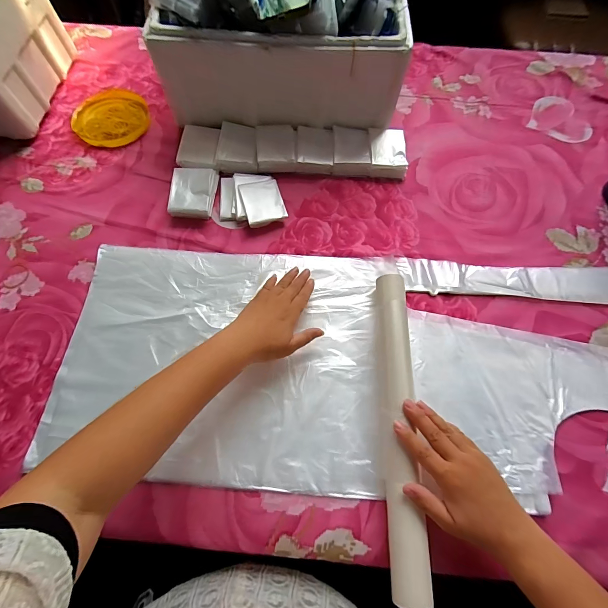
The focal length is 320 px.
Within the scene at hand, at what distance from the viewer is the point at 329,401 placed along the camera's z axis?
409mm

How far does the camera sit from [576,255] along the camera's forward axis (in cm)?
48.9

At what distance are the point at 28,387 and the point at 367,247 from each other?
507 millimetres

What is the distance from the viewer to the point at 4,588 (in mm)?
178

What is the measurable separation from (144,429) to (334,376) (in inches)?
9.11

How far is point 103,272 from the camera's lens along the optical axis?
18.67 inches

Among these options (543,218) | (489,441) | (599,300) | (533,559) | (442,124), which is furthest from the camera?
(442,124)

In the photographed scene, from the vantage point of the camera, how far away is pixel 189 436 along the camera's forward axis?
0.39 meters

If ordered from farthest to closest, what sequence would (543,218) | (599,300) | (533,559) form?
(543,218)
(599,300)
(533,559)

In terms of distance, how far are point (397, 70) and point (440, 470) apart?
1.787 feet

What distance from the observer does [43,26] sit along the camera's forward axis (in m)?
0.56

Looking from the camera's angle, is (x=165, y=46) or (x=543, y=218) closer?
(x=165, y=46)

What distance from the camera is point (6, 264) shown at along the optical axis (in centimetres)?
47.9

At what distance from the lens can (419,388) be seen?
413 mm

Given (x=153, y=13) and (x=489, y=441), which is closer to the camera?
(x=489, y=441)

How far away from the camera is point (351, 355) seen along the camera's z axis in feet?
1.41

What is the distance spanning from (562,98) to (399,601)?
860mm

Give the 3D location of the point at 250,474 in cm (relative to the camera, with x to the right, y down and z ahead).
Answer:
(-6.3, 20.2, 37.5)

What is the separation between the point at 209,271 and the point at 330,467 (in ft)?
1.03

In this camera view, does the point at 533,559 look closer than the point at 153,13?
Yes

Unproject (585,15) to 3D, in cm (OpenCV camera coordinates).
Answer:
(91.0, -93.4, 102.7)

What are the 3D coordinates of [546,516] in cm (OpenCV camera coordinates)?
(27.0, 23.8, 35.4)

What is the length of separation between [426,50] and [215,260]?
65.0cm
